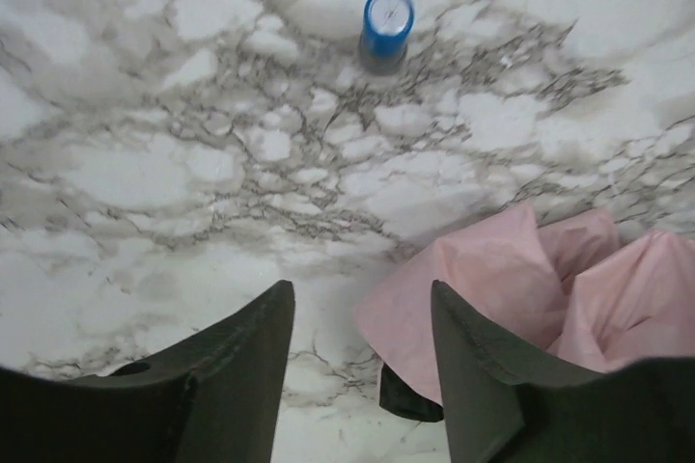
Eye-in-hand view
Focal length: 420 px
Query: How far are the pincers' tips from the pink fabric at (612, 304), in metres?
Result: I estimate 0.175 meters.
